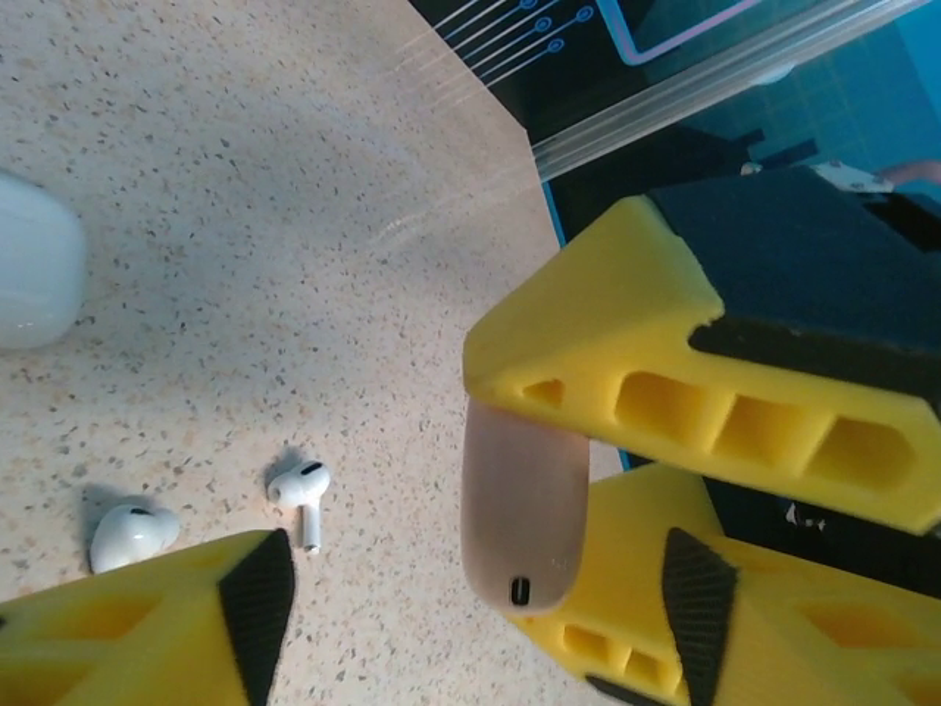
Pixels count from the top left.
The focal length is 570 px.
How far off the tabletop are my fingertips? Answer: 11.8 centimetres.
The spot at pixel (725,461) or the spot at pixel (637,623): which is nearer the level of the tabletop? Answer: The spot at pixel (637,623).
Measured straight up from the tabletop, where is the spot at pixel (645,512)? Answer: 13.4 centimetres.
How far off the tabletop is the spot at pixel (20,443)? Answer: 0.0 centimetres.
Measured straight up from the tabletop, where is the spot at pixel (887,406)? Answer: 17.7 centimetres.
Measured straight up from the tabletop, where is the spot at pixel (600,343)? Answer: 15.1 centimetres.
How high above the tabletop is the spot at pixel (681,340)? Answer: 16.0 centimetres.
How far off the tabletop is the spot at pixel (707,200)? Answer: 16.7 centimetres.
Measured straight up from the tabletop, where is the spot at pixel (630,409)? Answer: 15.0 centimetres.
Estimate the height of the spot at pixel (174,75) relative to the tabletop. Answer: 0.0 centimetres.
